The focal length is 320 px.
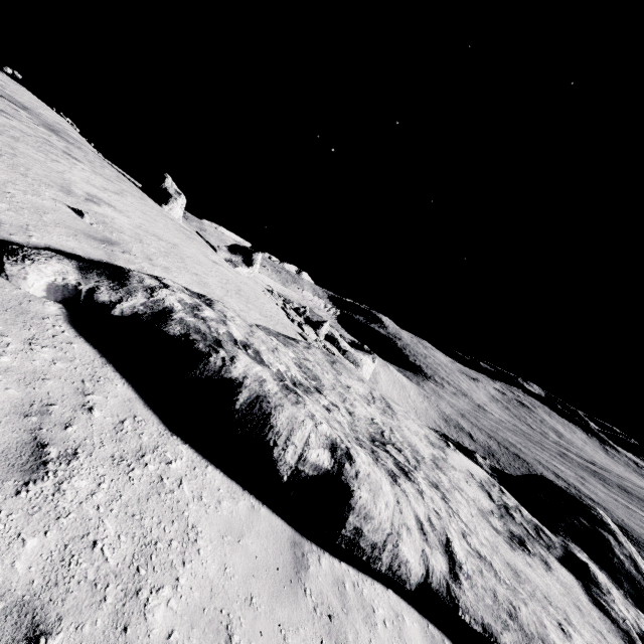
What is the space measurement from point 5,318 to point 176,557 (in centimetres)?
347

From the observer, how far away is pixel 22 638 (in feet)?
6.53

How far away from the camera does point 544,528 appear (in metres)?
11.2

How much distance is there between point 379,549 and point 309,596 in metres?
1.53

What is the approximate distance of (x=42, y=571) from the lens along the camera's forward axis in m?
2.31

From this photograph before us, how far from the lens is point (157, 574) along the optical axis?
9.21 feet

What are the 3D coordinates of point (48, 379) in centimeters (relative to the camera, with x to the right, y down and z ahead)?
(-309, 65, 364)

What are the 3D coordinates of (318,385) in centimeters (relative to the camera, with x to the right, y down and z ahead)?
(-11, 196, 988)

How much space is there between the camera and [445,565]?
5.57m

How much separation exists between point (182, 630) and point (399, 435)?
29.7 feet

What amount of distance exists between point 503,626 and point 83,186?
15.7m

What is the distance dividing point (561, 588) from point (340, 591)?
8303mm

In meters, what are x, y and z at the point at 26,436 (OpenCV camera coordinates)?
(-2.73, 1.06, 2.98)

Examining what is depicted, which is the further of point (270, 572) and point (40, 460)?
point (270, 572)

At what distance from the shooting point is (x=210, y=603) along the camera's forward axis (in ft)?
9.55

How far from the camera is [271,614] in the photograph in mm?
3223

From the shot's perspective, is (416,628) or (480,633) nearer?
(416,628)

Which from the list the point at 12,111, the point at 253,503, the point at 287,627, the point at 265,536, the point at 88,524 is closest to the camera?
the point at 88,524

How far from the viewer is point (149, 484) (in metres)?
3.46

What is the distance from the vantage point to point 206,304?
7.54 m

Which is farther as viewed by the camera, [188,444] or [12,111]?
[12,111]

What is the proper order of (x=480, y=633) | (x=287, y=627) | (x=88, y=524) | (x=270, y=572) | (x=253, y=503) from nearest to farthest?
(x=88, y=524) < (x=287, y=627) < (x=270, y=572) < (x=253, y=503) < (x=480, y=633)

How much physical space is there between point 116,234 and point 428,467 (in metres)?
11.5
